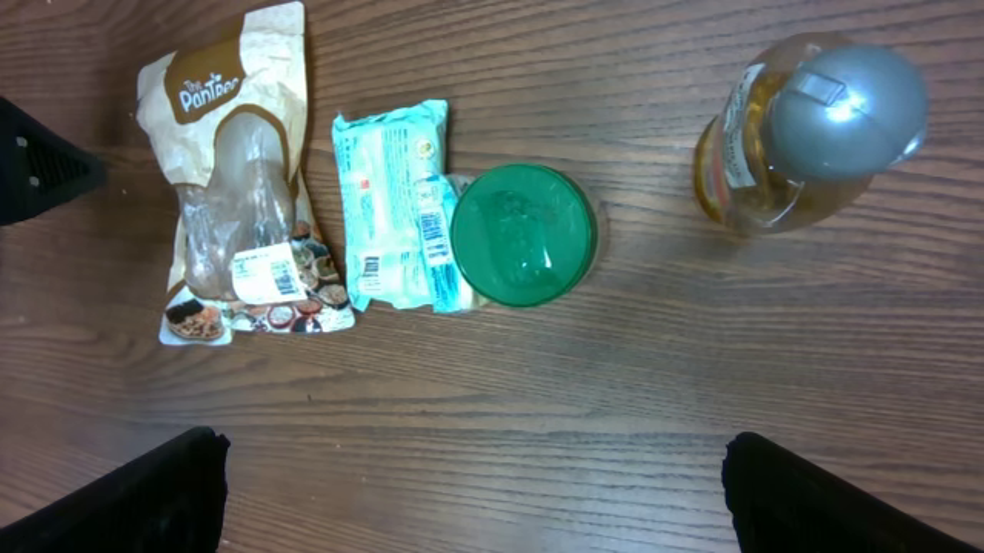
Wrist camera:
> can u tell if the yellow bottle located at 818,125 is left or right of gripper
right
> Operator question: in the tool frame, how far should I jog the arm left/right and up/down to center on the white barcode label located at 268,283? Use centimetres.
left by 15 centimetres and down by 7 centimetres
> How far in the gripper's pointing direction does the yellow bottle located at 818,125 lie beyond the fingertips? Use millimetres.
47 millimetres
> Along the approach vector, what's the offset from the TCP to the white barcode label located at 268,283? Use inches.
9 inches
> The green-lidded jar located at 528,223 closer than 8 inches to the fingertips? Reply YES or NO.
YES
